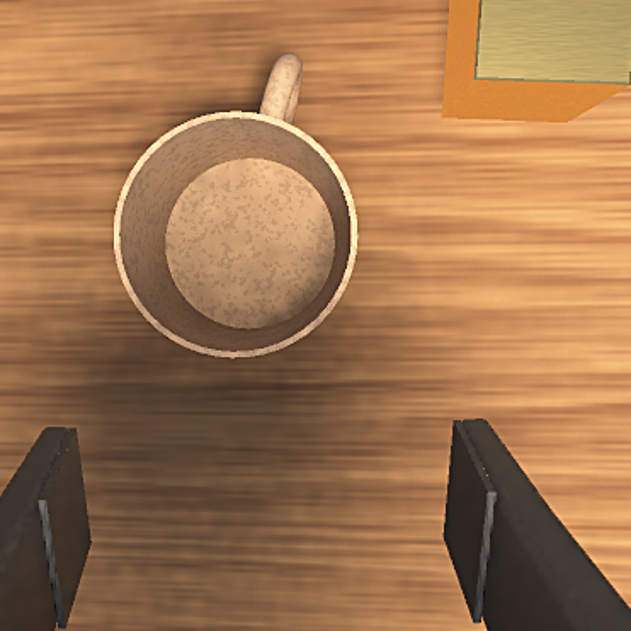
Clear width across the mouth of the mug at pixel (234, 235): 3 in
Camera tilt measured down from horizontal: 87 degrees
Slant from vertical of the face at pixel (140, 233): 3 degrees
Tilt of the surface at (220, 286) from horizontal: 0 degrees
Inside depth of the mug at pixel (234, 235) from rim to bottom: 3 in
